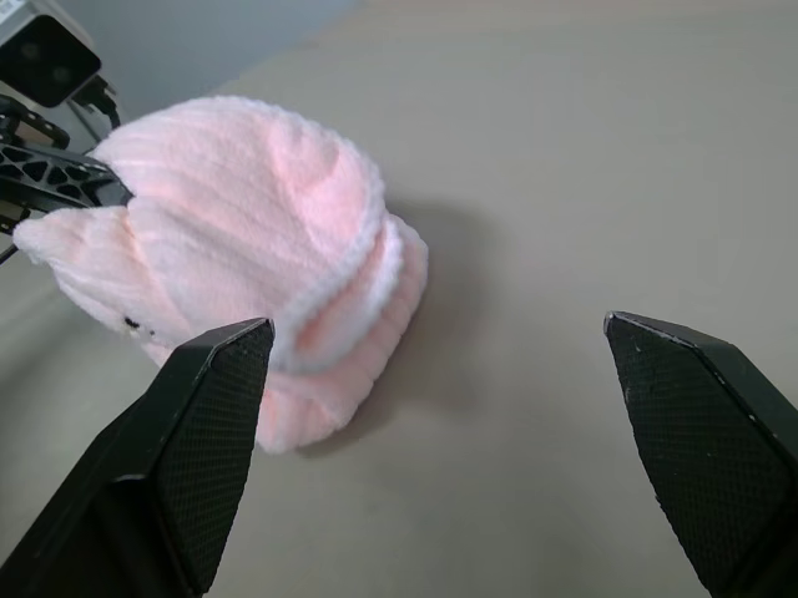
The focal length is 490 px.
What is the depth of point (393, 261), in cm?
19.4
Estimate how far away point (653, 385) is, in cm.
8.4
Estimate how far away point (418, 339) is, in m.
0.215
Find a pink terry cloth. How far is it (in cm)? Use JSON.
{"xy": [256, 217], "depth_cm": 19.0}
